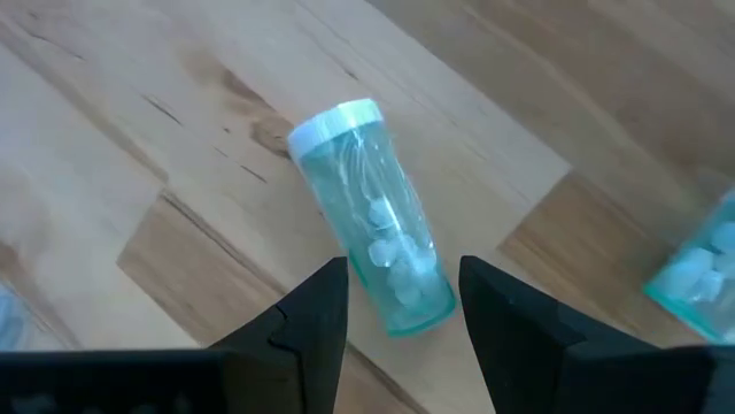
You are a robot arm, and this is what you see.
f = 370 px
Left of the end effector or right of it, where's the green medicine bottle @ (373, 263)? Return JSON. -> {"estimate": "left"}
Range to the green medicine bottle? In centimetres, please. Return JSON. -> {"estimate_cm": 10.7}
